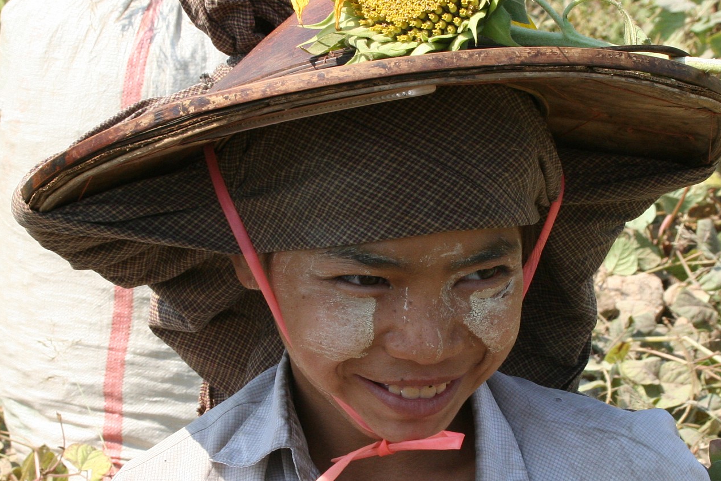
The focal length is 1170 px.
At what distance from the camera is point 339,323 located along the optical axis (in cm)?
133

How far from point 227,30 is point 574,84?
537 millimetres

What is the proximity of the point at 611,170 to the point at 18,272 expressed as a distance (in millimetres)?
1398

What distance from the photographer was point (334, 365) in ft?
4.46

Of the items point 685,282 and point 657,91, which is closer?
point 657,91

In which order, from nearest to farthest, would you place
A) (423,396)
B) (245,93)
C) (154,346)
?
(245,93), (423,396), (154,346)

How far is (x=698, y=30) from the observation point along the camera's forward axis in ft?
11.3

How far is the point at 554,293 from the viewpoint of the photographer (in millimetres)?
1687

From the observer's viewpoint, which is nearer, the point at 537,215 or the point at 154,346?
the point at 537,215

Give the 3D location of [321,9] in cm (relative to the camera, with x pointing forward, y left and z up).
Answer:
(136, 4, 26)

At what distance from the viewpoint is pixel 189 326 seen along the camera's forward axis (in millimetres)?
1718

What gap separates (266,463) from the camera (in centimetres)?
150

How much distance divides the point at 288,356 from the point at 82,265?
0.30 meters

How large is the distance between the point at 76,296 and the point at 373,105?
1278 millimetres

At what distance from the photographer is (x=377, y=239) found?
50.7 inches

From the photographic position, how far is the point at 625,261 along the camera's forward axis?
2.69 meters

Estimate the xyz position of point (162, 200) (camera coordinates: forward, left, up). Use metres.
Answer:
(1.43, 0.24, 0.05)

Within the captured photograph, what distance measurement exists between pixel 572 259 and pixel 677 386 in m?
0.88

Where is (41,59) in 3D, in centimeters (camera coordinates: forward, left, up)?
(239, 64, 36)

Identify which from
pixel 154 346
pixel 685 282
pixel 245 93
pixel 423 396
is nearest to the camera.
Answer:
pixel 245 93

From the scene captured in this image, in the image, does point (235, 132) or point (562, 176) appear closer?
point (235, 132)

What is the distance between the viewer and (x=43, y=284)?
2.42m

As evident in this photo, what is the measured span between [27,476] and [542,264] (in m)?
1.21
